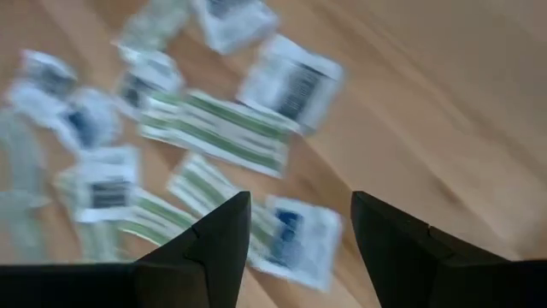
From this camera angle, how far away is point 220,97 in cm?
19.7

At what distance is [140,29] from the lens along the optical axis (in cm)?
21.6

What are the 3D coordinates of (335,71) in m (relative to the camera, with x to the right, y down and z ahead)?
(0.037, -0.053, 0.180)

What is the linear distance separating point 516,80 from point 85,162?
30.2 cm

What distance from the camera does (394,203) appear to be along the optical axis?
0.555ft

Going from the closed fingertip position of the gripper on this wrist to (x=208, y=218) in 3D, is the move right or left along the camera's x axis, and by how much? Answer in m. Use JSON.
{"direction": "left", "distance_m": 0.031}

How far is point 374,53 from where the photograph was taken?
0.176 meters

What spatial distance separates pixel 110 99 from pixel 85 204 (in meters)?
0.086

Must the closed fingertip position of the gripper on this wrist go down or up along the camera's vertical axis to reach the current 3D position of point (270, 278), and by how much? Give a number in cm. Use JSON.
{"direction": "down", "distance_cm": 6.5}

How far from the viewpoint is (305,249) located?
179mm

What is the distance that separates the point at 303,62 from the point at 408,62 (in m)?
0.065

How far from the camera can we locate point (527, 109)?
0.155 metres

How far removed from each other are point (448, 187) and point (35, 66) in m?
0.335

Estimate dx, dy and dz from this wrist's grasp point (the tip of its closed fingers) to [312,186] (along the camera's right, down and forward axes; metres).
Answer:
(0.011, 0.003, 0.072)

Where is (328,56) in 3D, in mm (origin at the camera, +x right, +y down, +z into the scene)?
(33, -64, 182)

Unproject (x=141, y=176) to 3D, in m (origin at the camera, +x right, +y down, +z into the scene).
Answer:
(-0.104, 0.018, 0.209)

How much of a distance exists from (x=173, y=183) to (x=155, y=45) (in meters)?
0.106

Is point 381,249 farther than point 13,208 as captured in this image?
No

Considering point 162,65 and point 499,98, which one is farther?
point 162,65

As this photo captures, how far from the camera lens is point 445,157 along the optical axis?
0.164 m

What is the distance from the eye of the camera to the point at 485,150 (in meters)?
0.159

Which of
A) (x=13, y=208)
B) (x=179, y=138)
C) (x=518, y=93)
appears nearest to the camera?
(x=518, y=93)

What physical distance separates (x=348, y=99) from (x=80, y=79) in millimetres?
216

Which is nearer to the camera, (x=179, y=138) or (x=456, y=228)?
(x=456, y=228)

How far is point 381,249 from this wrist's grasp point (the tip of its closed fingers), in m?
0.036

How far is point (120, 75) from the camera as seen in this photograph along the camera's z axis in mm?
219

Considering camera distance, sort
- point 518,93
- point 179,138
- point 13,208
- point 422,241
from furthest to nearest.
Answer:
point 13,208 → point 179,138 → point 518,93 → point 422,241
